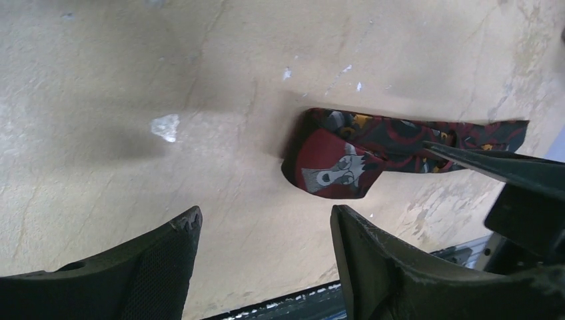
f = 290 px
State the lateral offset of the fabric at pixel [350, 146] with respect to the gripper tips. 4.9 cm right, roughly.
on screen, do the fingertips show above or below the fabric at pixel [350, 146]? The fingertips appear below the fabric at pixel [350, 146] in the photo.
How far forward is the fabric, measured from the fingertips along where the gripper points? Estimated 5.3 cm.
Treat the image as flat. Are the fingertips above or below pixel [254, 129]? The fingertips appear below pixel [254, 129] in the image.
